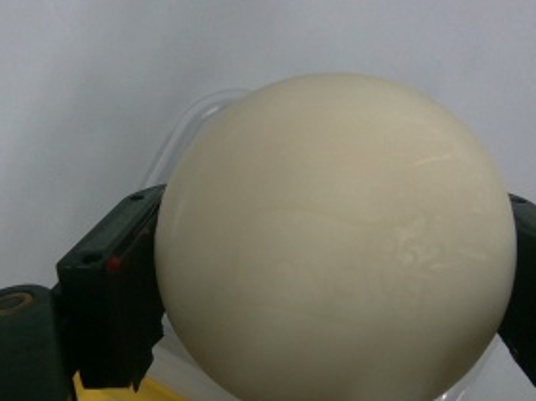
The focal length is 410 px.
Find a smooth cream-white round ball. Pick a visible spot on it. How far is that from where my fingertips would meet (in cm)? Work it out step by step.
Where the fingertips would meet: pixel (318, 227), depth ≈ 11.4 cm
Smooth cream-white round ball: pixel (335, 249), depth ≈ 6.7 cm
Forward = object depth - fingertip depth = 6.7 - 11.4 = -4.7 cm
Right of the fingertips ≈ -0.1 cm
Down from the fingertips ≈ 0.1 cm
Total distance = sqrt(forward^2 + right^2 + down^2) = sqrt((-4.7)^2 + (-0.1)^2 + 0.1^2) = 4.7 cm
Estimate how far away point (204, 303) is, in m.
0.073
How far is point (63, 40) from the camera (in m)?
0.161
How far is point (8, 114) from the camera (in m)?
0.163
